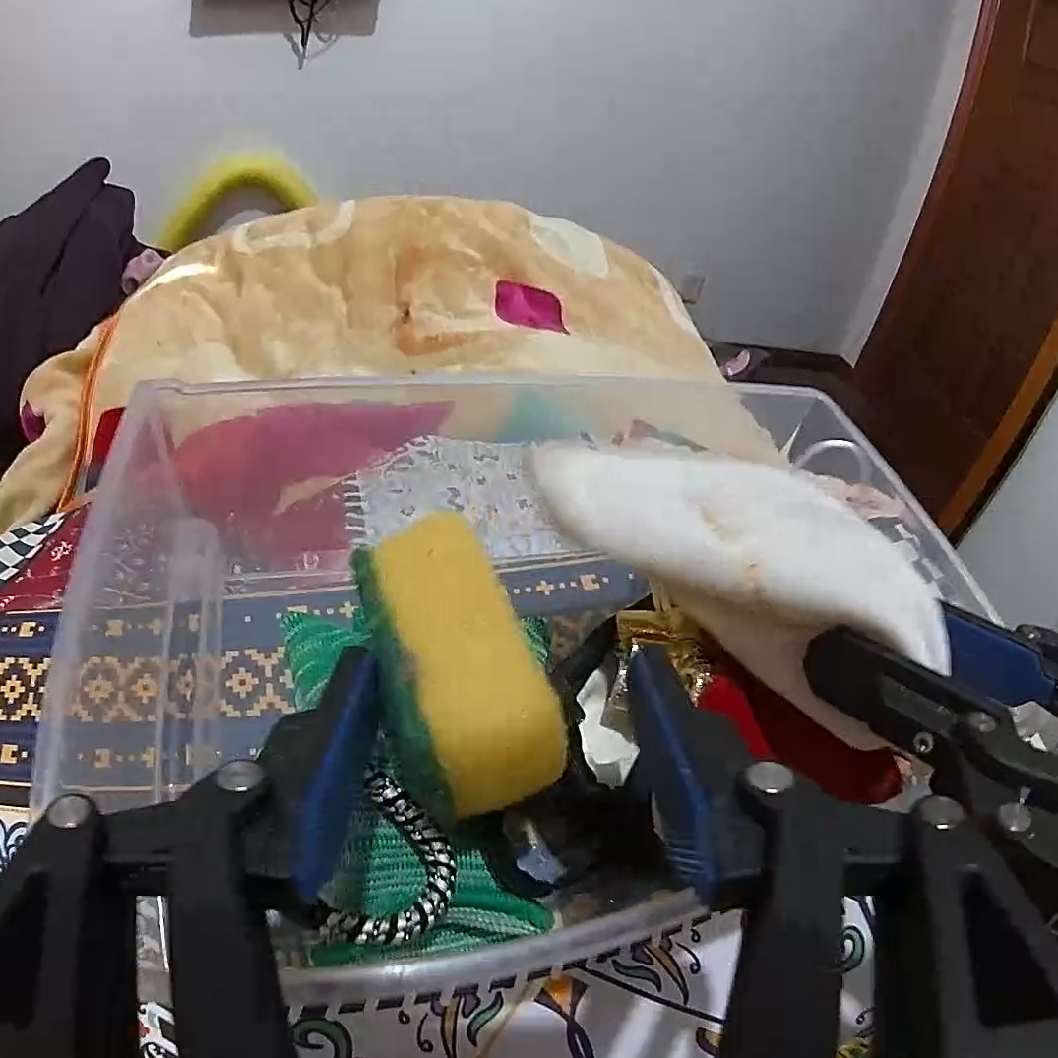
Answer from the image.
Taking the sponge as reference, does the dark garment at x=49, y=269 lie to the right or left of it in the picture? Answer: left
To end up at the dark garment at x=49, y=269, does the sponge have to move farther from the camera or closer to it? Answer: farther
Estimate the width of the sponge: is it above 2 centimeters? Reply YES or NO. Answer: YES
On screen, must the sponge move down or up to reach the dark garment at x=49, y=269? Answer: up
